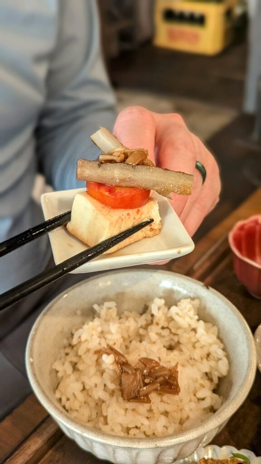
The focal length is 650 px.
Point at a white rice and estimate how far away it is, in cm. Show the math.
Location: (136, 342)
Opposite edges: (59, 383), (225, 356)
Apparent size = √((225 - 59)² + (383 - 356)²) = 168 px
Real size ≈ 9.9 cm
Depth = focal length · real size / apparent size = 650 · 9.9 / 168 = 38.3 cm
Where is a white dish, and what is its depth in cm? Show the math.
Location: (128, 253)
Opposite edges: (50, 231), (192, 247)
Apparent size = √((192 - 50)² + (247 - 231)²) = 143 px
Real size ≈ 8.1 cm
Depth = focal length · real size / apparent size = 650 · 8.1 / 143 = 36.8 cm
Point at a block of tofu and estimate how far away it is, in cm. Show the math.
Location: (110, 220)
Opposite edges: (70, 219), (161, 222)
Apparent size = √((161 - 70)² + (222 - 219)²) = 91 px
Real size ≈ 5.1 cm
Depth = focal length · real size / apparent size = 650 · 5.1 / 91 = 36.4 cm
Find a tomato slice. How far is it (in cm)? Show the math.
Location: (118, 195)
Opposite edges: (87, 190), (147, 200)
Apparent size = √((147 - 87)² + (200 - 190)²) = 61 px
Real size ≈ 3.5 cm
Depth = focal length · real size / apparent size = 650 · 3.5 / 61 = 37.3 cm
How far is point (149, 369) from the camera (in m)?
0.375
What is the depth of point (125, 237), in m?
0.359
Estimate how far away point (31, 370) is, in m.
0.350
